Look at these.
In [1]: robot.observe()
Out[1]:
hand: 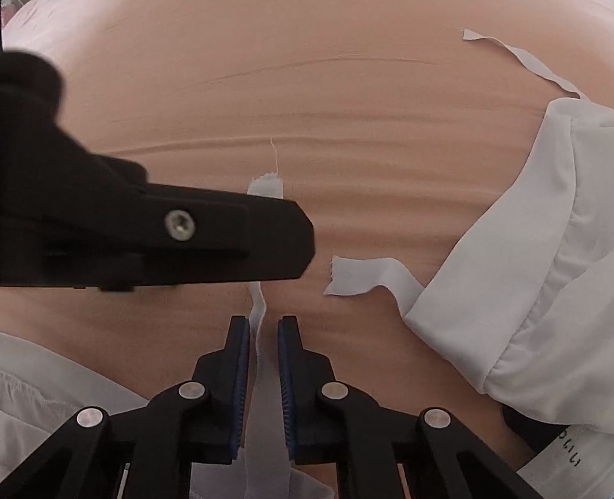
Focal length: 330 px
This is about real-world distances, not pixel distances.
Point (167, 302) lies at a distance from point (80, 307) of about 0.056m.
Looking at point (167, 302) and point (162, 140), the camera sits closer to point (167, 302).
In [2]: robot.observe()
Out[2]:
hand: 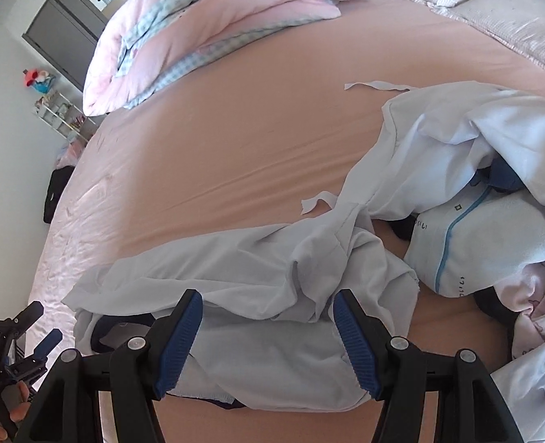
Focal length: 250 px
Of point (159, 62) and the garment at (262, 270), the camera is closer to the garment at (262, 270).
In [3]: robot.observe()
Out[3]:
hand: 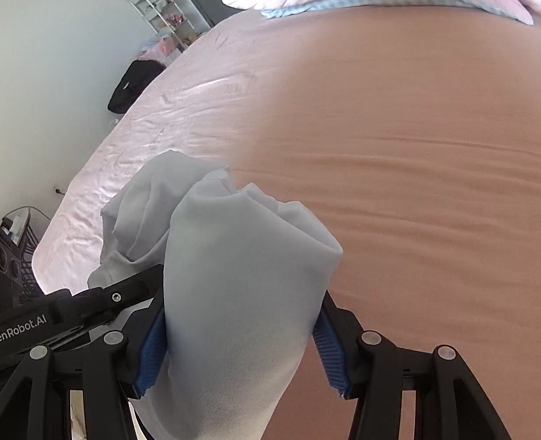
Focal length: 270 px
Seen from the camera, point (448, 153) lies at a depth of 0.229m.
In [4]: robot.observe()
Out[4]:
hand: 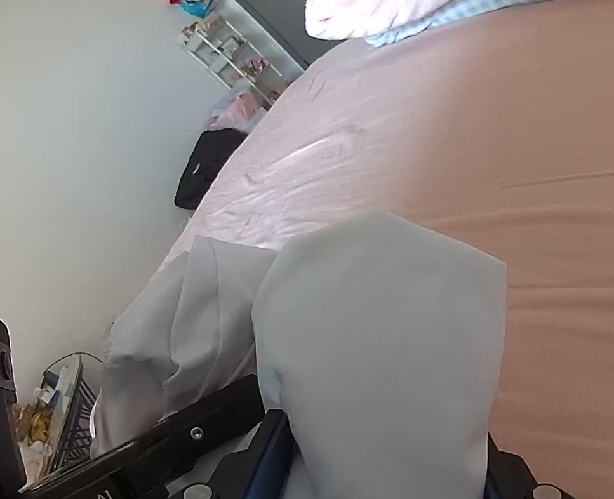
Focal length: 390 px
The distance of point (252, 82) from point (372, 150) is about 2.300m.
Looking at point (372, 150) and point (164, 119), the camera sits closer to point (372, 150).
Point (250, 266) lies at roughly 0.155m from the camera.
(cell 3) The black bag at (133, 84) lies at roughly 1.632m from the camera.
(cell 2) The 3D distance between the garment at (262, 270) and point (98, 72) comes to 0.814m.
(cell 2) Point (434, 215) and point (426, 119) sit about 0.071m from each other.
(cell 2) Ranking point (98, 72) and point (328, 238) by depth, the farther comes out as point (98, 72).
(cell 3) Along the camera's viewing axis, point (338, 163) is 0.287m out.
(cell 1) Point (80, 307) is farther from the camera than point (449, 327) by 0.040m.
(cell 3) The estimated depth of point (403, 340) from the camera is 0.168m.
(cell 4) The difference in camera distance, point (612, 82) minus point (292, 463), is 0.176m.
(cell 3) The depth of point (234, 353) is 0.088m.
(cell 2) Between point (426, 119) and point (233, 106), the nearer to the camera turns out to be point (426, 119).
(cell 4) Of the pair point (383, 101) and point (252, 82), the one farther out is point (252, 82).
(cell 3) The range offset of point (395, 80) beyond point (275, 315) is 0.229m.
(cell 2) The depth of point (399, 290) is 0.136m.
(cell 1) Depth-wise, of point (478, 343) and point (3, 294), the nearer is point (478, 343).
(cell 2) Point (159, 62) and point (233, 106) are 0.375m apart.
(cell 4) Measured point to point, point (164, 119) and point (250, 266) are 2.344m apart.
